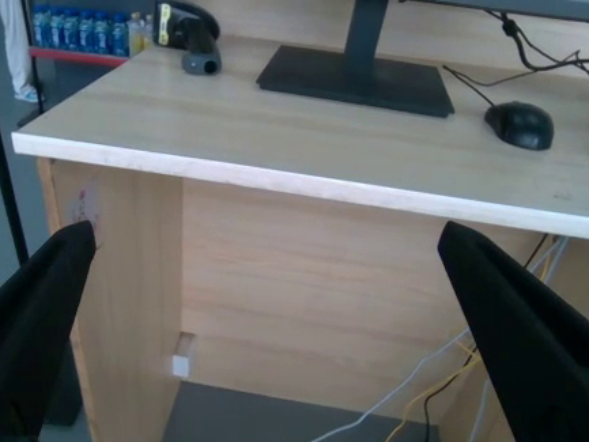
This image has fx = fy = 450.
Which one's further back, the bottle at (119,27) or the mouse?
=> When the bottle at (119,27) and the mouse are compared by camera distance, the farther is the bottle.
The mouse — how long is it, in cm?
=> Taking its longest dimension, the mouse measures about 7.8 cm.
